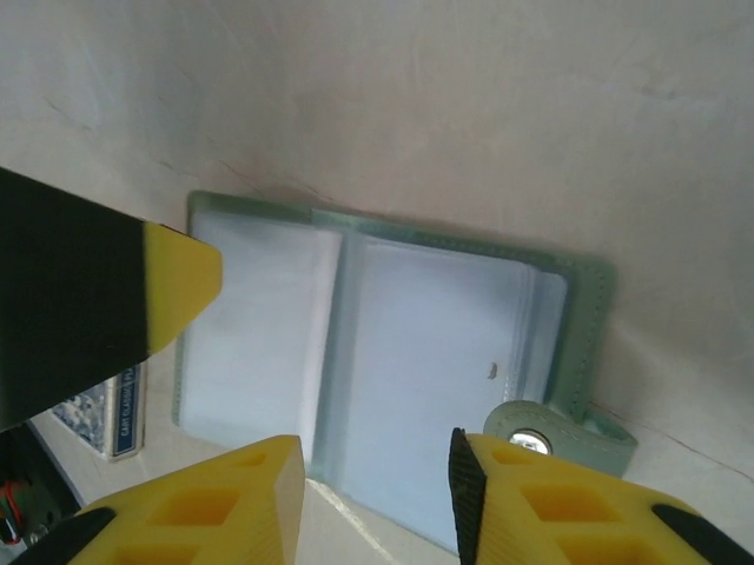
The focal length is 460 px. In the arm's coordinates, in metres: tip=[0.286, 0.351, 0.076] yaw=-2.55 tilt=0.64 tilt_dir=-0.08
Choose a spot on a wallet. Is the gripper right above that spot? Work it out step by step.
Wallet: pixel (365, 336)
Spot straight below the gripper: (467, 389)
Gap right in the image ≈ -0.036 m
Gap up in the image ≈ 0.012 m
Image right, in the arm's axes = (cos(yaw), sin(yaw)) = (cos(-2.55), sin(-2.55)) = (-0.830, -0.558)
Image up, in the arm's axes = (-sin(yaw), cos(yaw)) = (0.558, -0.830)
Move = gap right × image right + gap up × image up = -0.036 × (-0.830, -0.558) + 0.012 × (0.558, -0.830) = (0.037, 0.010) m
Goal = tip + move = (0.286, 0.351) + (0.037, 0.010) = (0.323, 0.361) m
Length of the move = √(0.037² + 0.010²) = 0.038 m
Lined up (within 0.02 m)? 0.038 ≥ 0.02, so no
